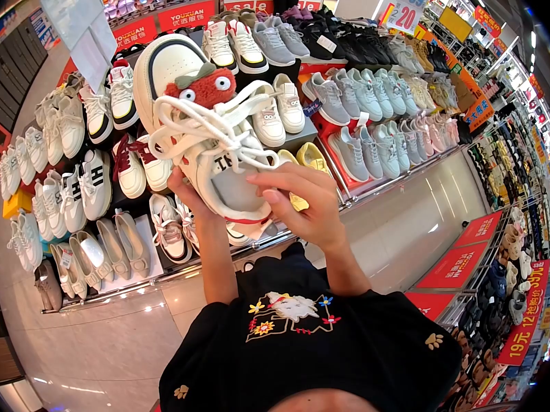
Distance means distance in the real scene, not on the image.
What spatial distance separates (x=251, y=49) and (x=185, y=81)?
1.926 ft

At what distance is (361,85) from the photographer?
749 millimetres

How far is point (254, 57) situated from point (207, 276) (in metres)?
0.64

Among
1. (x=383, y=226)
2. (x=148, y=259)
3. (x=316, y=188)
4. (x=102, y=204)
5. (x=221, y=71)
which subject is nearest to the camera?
(x=221, y=71)

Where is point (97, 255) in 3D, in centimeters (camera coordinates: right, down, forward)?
(-61.0, 17.5, 52.7)

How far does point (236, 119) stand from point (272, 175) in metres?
0.06

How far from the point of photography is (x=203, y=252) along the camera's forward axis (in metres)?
0.34

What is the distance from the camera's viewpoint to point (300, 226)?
0.22 metres

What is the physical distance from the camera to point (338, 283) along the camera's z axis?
0.34 meters

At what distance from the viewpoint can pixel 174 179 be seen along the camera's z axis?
0.776 feet

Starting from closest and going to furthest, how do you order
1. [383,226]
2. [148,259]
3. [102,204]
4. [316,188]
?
[316,188] < [102,204] < [148,259] < [383,226]

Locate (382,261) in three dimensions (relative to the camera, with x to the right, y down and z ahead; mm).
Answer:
(962, 500, 1680)

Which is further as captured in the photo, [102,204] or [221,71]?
[102,204]

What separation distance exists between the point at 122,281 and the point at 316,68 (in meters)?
1.16

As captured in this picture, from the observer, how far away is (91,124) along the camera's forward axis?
425 millimetres

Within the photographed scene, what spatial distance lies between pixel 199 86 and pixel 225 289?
33.9 centimetres

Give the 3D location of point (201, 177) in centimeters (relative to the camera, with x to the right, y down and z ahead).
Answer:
(-7.0, -2.8, 19.3)

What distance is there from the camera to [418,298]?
1.22 meters

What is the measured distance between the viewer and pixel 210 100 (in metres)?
0.15

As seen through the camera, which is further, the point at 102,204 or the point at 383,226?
the point at 383,226

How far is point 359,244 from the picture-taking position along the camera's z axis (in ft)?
5.31

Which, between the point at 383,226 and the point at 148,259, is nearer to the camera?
the point at 148,259

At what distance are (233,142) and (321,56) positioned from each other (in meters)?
0.78
